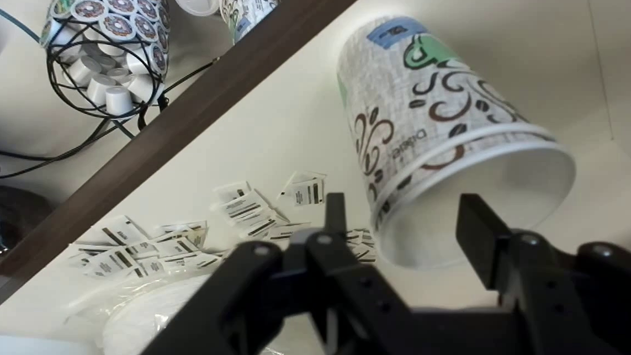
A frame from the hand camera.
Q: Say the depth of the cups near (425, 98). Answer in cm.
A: 16.8 cm
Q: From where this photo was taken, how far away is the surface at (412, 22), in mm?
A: 215 mm
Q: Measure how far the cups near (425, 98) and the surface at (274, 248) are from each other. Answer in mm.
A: 93 mm
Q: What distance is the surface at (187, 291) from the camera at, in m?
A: 0.365 m
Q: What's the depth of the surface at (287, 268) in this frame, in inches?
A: 4.7 in
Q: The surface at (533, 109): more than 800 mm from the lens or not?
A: no
